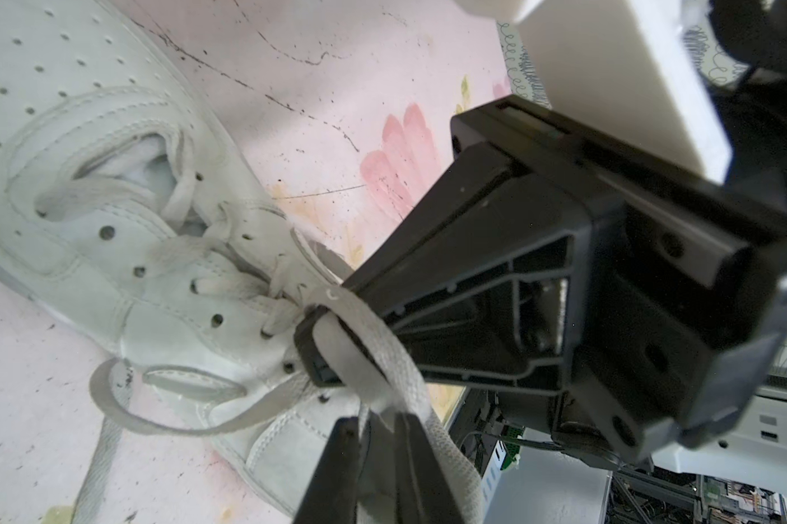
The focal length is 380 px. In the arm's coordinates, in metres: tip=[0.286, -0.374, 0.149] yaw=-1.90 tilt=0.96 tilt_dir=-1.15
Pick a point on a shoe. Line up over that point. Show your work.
Shoe: pixel (23, 112)
Spot straight below the gripper: (300, 406)
Gap right in the image ≈ -0.069 m
Gap up in the image ≈ 0.079 m
Image right, in the arm's axes = (cos(yaw), sin(yaw)) = (cos(-1.90), sin(-1.90)) = (-0.323, -0.946)
Image up, in the arm's axes = (-sin(yaw), cos(yaw)) = (0.946, -0.323)
Move = gap right * image right + gap up * image up = -0.069 * (-0.323, -0.946) + 0.079 * (0.946, -0.323) = (0.097, 0.040) m
New position = tip + move = (0.286, -0.374) + (0.097, 0.040) = (0.383, -0.334) m
Distance to move = sqrt(0.097^2 + 0.040^2) = 0.105 m
Lined up before moving (within 0.02 m)? 0.105 >= 0.02, so no
